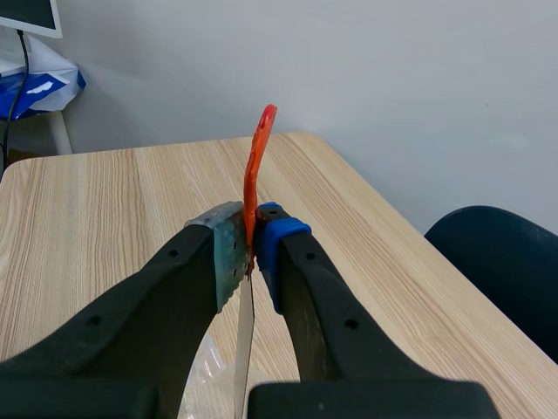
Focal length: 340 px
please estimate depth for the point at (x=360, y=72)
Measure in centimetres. 68 cm
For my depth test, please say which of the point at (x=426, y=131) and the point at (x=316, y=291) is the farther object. The point at (x=426, y=131)
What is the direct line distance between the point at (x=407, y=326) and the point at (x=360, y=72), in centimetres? 50 cm
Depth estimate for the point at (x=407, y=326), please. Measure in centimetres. 41 cm
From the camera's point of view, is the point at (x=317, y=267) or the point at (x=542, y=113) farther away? The point at (x=542, y=113)
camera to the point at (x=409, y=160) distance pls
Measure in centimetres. 78 cm
